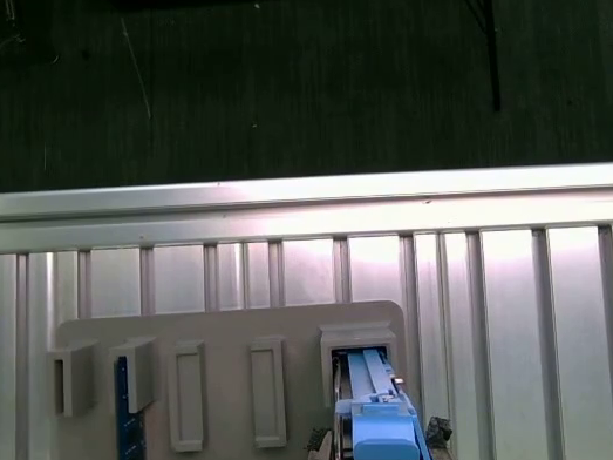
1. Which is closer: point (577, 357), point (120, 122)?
point (577, 357)
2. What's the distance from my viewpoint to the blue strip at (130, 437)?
254 mm
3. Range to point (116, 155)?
1129 mm
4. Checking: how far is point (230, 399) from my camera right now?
266 mm
